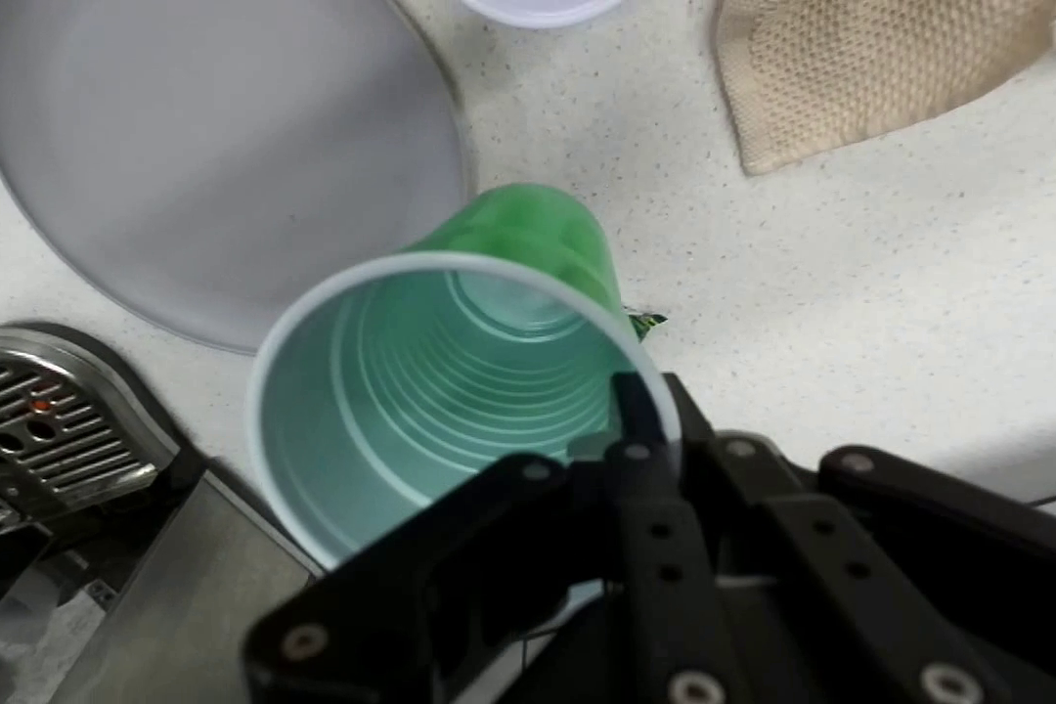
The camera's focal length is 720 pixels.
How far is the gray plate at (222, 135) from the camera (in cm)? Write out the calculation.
Actual span ≈ 25.2 cm
Edges: (2, 175), (463, 175)
Span in pixels = 463 − 2 = 461 px
Distance = focal length × actual span / span in pixels = 720 × 25.2 / 461 = 39.4 cm
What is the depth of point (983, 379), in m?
0.468
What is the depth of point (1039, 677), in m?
0.080
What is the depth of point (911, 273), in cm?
42.4
